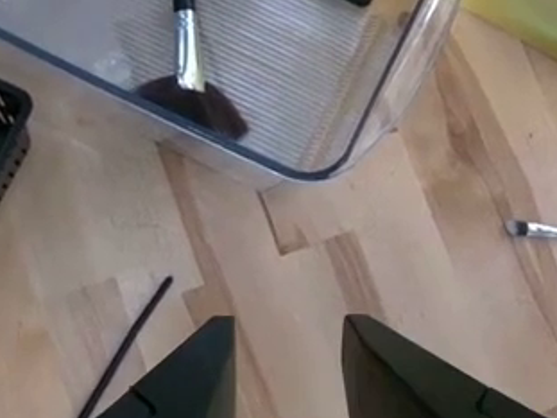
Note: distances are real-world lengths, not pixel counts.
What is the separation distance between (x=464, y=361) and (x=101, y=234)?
21.0 cm

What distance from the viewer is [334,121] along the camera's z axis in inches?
13.20

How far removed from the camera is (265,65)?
0.337 meters

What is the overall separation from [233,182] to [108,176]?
0.226ft

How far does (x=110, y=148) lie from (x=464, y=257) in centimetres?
20.6

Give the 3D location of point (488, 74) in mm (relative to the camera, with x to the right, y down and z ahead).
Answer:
(120, -77, 349)

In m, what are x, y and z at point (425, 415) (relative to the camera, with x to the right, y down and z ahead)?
(0.017, 0.025, 0.069)

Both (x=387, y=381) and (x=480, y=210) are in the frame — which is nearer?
(x=387, y=381)

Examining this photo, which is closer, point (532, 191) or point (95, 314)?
point (95, 314)

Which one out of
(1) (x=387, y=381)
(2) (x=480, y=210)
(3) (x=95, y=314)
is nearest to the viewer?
(1) (x=387, y=381)

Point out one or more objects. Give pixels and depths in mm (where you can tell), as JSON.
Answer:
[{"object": "glossy clear plastic tray", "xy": [394, 74]}, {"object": "yellow plastic bin", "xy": [536, 18], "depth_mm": 327}, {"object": "pale wooden table", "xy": [428, 287], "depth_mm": 324}]

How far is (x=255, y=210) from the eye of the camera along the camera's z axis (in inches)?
12.70

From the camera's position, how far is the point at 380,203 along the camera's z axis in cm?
33.0

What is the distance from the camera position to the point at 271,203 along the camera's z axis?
12.76 inches

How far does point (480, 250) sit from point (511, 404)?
0.273 m

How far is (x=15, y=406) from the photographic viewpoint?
29.3 centimetres

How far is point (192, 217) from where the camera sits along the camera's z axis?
319 mm

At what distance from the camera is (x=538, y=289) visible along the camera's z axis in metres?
0.329
